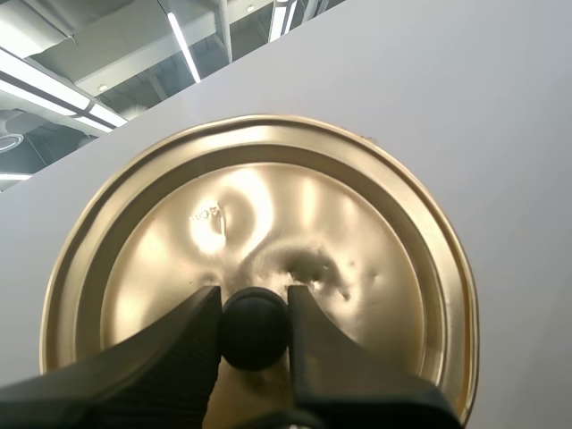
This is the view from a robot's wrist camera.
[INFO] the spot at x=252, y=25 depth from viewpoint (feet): 6.3
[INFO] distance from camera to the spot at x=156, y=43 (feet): 5.5
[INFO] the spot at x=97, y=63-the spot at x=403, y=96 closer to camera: spot at x=403, y=96
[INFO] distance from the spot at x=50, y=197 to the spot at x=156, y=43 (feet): 5.4
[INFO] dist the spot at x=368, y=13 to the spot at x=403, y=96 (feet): 0.4
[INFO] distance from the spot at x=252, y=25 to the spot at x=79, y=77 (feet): 3.1
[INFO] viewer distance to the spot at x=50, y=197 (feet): 1.0
